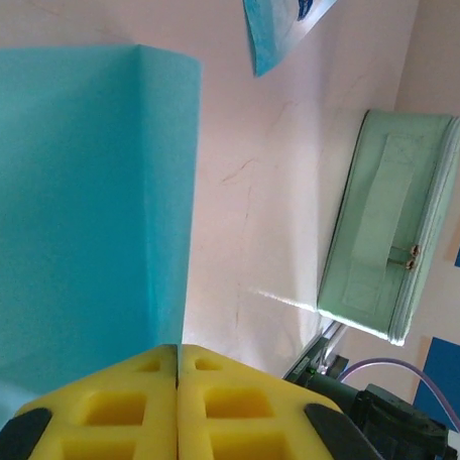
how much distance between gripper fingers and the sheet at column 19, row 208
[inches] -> 2.6 inches
